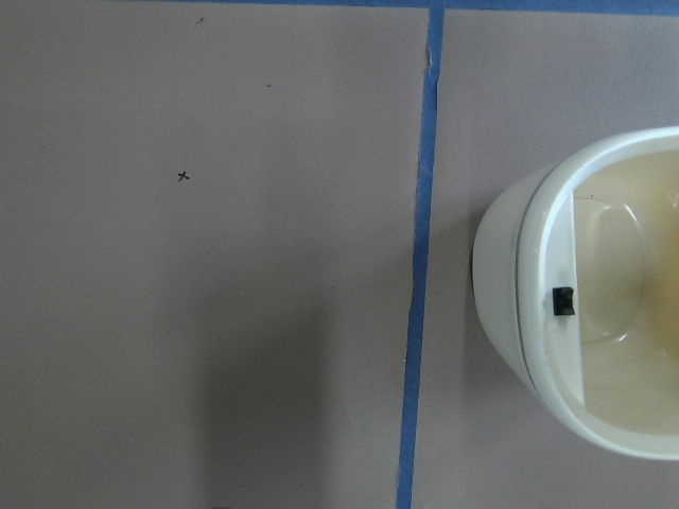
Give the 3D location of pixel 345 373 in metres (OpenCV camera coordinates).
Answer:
(0.003, 0.084, 0.341)

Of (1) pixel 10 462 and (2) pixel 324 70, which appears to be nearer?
(2) pixel 324 70

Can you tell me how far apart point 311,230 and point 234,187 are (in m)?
0.06

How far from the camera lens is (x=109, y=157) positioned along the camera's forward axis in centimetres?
34.7

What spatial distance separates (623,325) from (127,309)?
1.116 feet

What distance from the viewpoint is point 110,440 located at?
35.3cm

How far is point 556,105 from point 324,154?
0.16m

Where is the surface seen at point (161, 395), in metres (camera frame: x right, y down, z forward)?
(-0.128, 0.102, 0.350)

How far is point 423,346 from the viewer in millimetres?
337

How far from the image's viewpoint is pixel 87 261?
1.150 ft

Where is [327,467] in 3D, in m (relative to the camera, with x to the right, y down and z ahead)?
(-0.010, 0.150, 0.344)

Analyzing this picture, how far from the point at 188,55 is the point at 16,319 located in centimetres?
22.7

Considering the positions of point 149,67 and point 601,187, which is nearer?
point 601,187

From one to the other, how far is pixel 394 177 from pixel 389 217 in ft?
0.09

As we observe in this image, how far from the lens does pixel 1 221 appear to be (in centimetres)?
35.4

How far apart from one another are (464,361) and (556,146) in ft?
0.51

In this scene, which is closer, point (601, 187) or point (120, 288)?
point (601, 187)

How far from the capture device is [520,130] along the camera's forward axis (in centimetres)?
32.8

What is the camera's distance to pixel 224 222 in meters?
0.34

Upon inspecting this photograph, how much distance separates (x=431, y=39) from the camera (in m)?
0.33

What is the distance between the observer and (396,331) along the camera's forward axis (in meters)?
0.34
